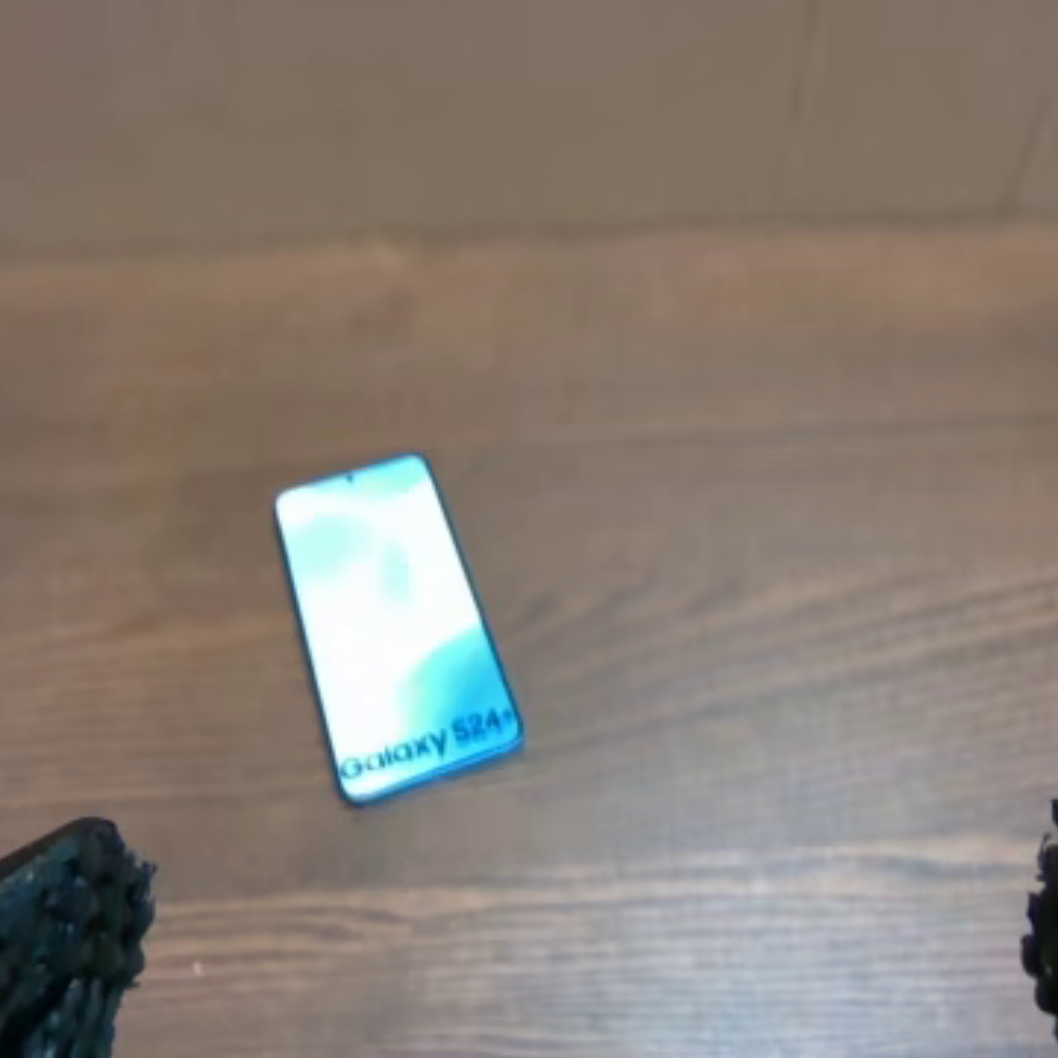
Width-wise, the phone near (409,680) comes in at 75 millimetres.
